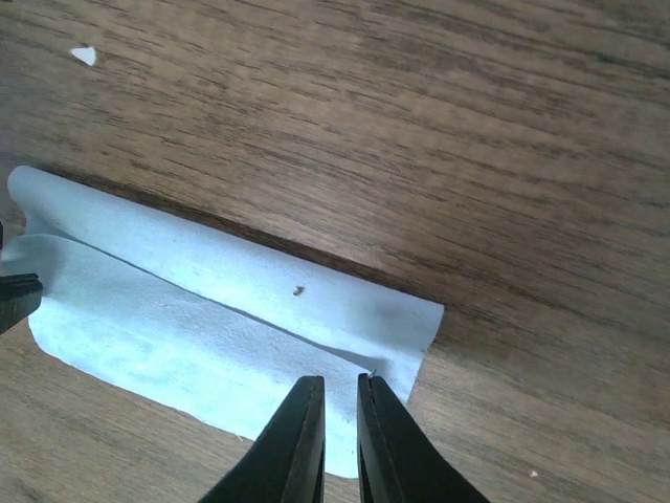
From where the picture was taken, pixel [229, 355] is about 12.4 centimeters away.
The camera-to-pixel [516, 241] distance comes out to 10.0 centimeters.
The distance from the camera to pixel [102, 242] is 12.6 centimeters.
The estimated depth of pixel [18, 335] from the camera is 15.3 centimeters.
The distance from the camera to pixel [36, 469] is 17.1 centimeters.
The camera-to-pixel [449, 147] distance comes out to 9.8 centimeters.
